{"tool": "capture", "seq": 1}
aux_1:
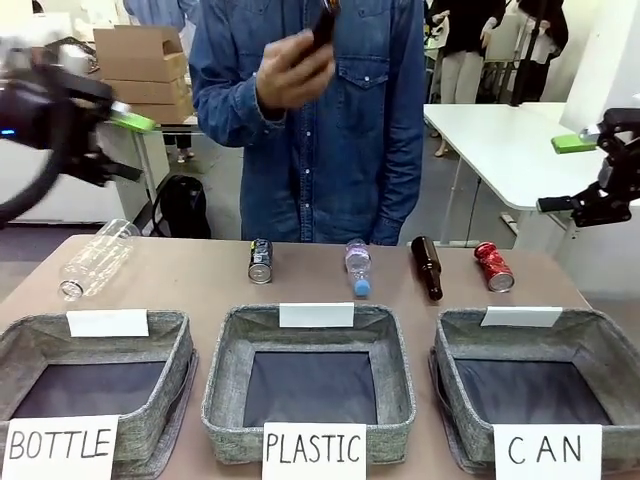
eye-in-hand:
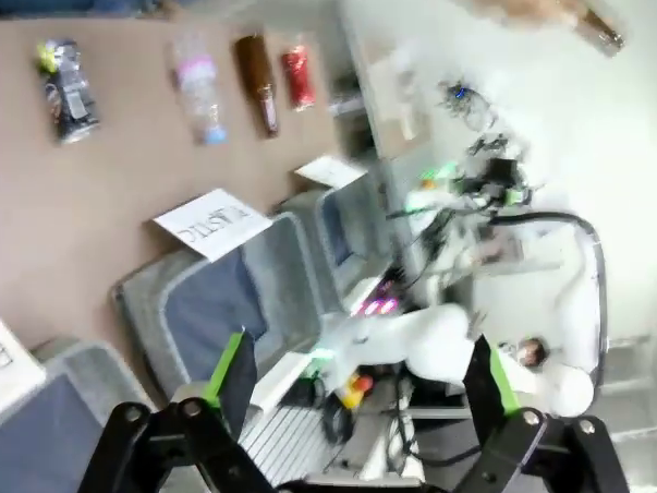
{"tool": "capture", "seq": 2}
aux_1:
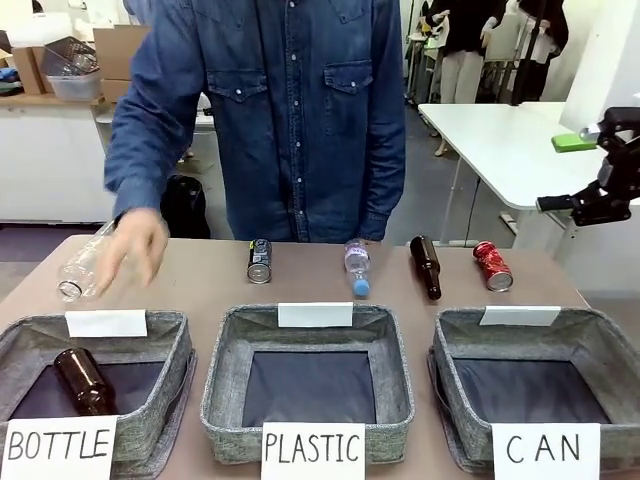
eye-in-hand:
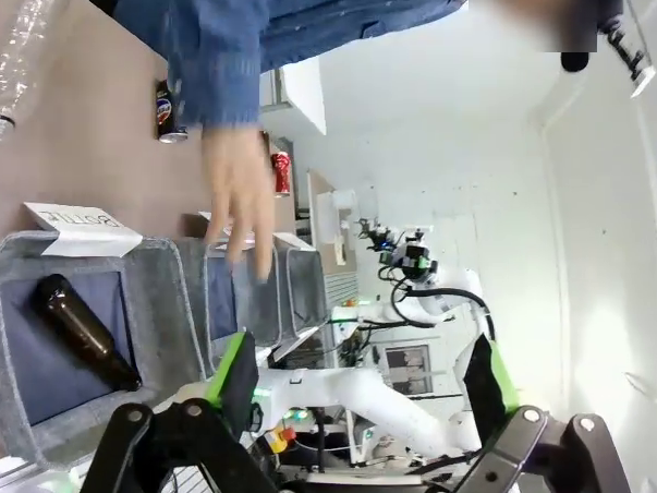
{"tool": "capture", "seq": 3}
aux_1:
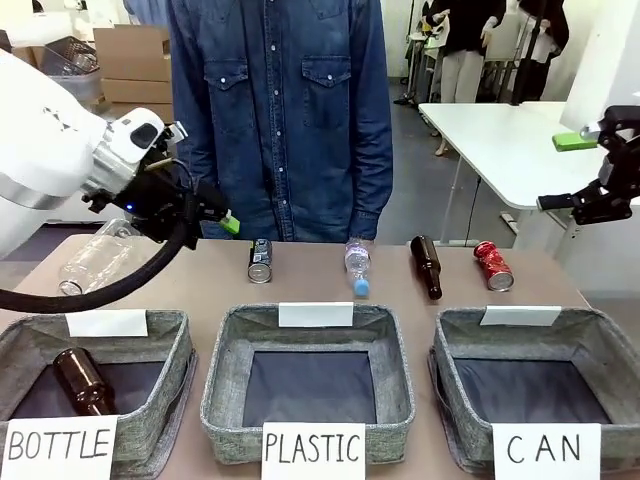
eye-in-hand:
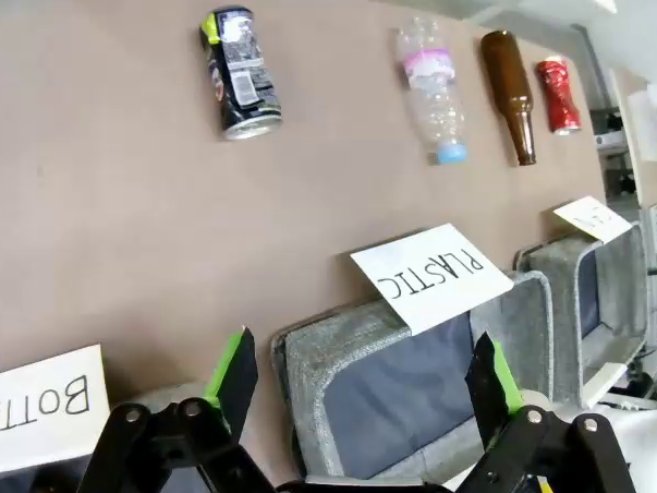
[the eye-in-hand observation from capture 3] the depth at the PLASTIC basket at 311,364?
~0.280 metres
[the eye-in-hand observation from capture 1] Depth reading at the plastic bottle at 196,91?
~0.550 metres
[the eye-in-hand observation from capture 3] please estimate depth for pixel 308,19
~0.376 metres
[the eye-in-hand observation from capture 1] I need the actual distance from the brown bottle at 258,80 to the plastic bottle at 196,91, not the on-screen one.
~0.143 metres
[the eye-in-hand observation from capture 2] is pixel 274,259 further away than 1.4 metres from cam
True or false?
false
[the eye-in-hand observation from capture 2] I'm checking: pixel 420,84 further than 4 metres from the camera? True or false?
false
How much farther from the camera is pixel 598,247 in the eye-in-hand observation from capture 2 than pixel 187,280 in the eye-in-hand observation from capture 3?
2.034 metres
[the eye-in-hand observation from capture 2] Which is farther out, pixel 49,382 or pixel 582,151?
pixel 582,151
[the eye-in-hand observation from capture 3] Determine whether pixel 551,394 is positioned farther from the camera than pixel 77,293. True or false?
true
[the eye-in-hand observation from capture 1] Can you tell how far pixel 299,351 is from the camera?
~0.620 metres
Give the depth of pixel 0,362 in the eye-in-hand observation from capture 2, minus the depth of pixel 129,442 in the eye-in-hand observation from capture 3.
0.169 metres
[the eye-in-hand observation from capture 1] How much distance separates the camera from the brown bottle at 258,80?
~0.656 metres
